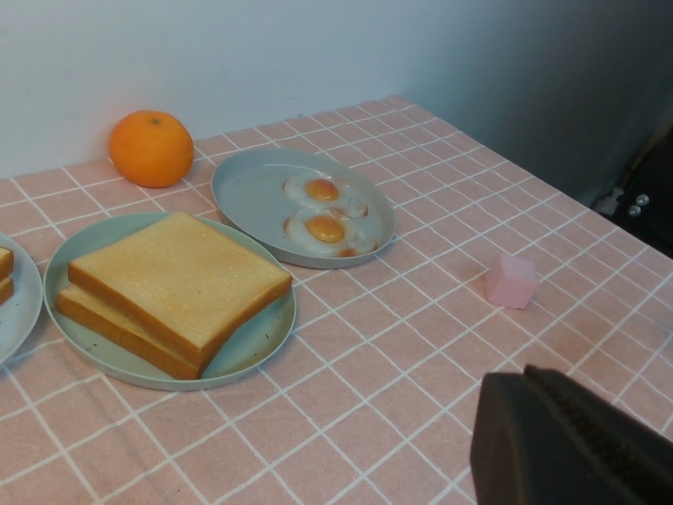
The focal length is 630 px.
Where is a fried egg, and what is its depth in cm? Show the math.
Pixel: (320, 193)
Endpoints: (284, 184), (366, 203)
Size in pixels = √((366 − 284)² + (203 − 184)²) = 84 px
Physical size ≈ 9.9 cm
Distance from the camera = focal length × physical size ÷ size in pixels = 630 × 9.9 ÷ 84 = 74.2 cm
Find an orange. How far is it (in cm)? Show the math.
Pixel: (151, 144)
Endpoints: (109, 149), (193, 149)
Size in pixels = 193 − 109 = 84 px
Physical size ≈ 8.5 cm
Distance from the camera = focal length × physical size ÷ size in pixels = 630 × 8.5 ÷ 84 = 63.8 cm
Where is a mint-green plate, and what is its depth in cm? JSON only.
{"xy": [258, 339], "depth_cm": 53.8}
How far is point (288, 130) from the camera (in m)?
0.84
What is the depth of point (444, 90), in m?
1.04
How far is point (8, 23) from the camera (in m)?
0.52
